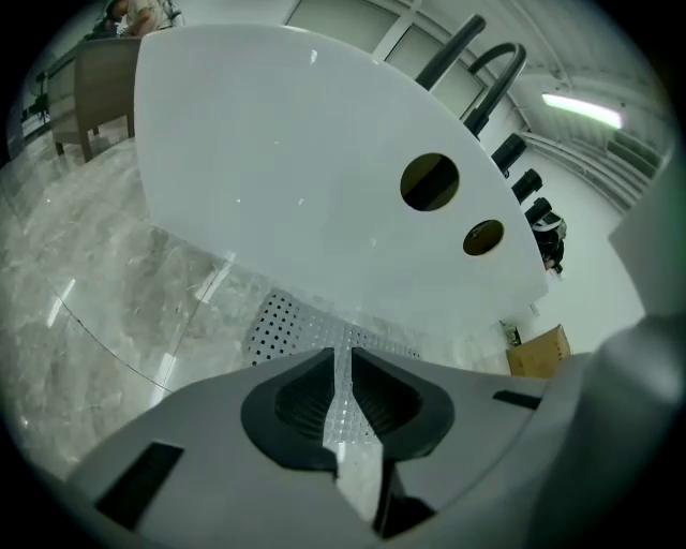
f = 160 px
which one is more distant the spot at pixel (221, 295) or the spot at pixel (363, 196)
The spot at pixel (221, 295).

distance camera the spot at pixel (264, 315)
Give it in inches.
Approximately 16.5 in.

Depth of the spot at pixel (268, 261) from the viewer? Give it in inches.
Approximately 16.6 in.

